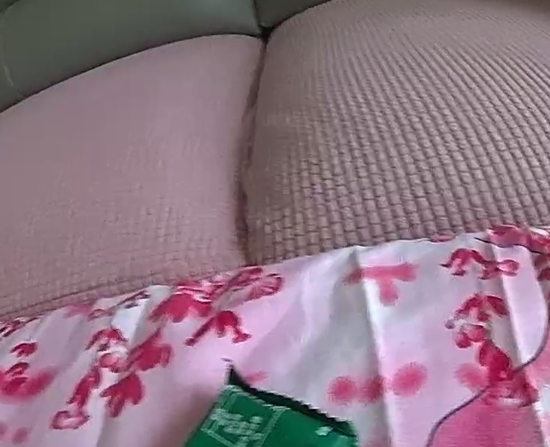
**Question:** Which is closer to the camera if you compare the surface at (354, 106) and the surface at (410, 442)?
**Answer:** surface at (410, 442)

**Question:** Can you tell if the surface at (346, 407) is more than 0.3 metres away from the camera? Yes or no?
**Answer:** No.

**Question:** I need the actual distance from the surface at (242, 63) to the surface at (439, 335), not the on-screen one. Give it in m. Number only.
**Answer:** 0.504

